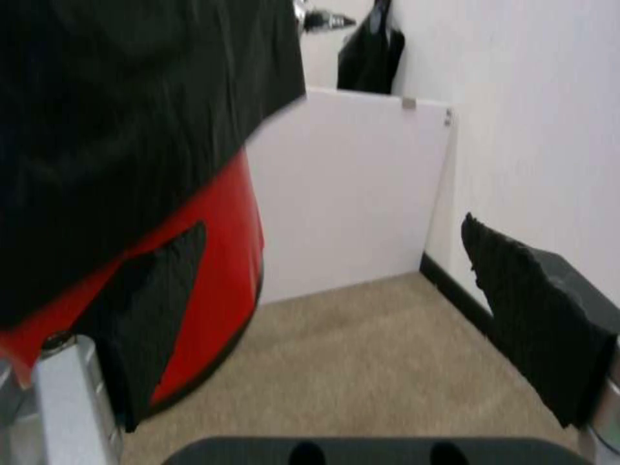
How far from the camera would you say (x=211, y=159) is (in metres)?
0.141

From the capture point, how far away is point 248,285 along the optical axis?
0.231 metres

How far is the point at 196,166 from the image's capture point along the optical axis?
138mm
